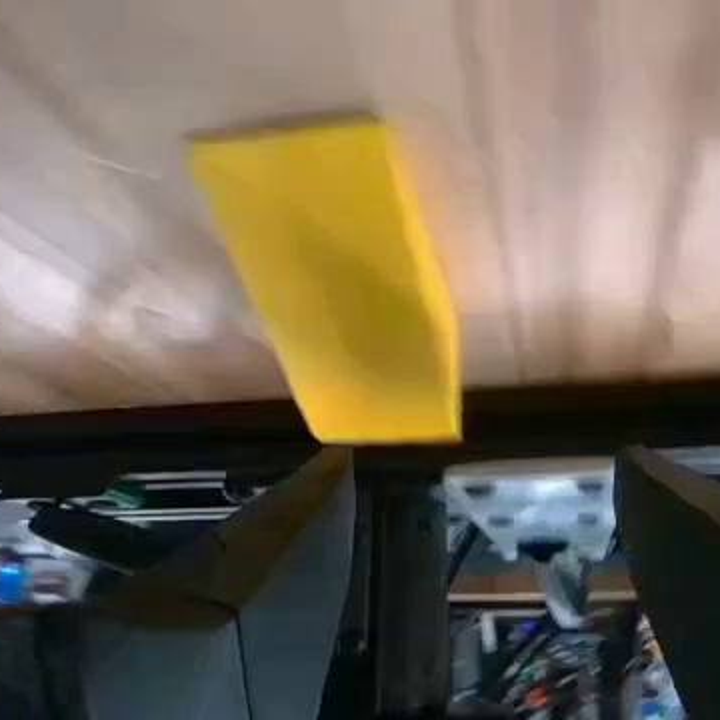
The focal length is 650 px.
Alignment to the yellow block near (329,271), two components please: lateral and vertical. I need it in cm. Just the number. Count right and up as positive. Answer: -2.6, 3.3
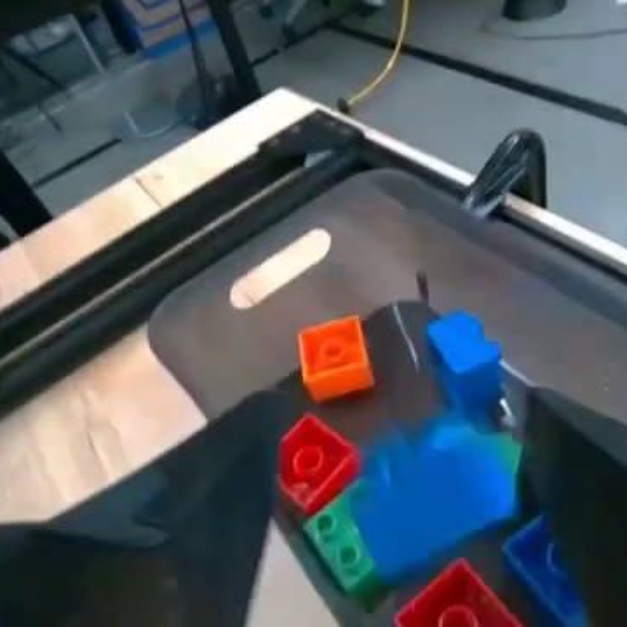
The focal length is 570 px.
Alignment to the green block near (343,540), two components please: lateral and vertical. I need it in cm. Just the number. Positive means right and up. Answer: -1.5, -9.3
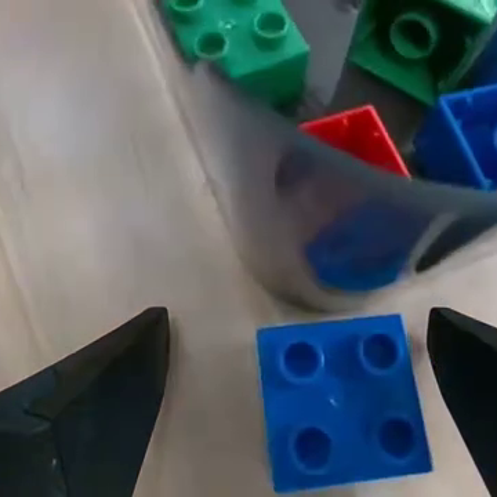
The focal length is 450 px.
Alignment to the small blue four-stud block near (343,402), two components please: lateral and vertical. I need it in cm. Just the number. Count right and up as positive. Answer: 0.6, -0.3
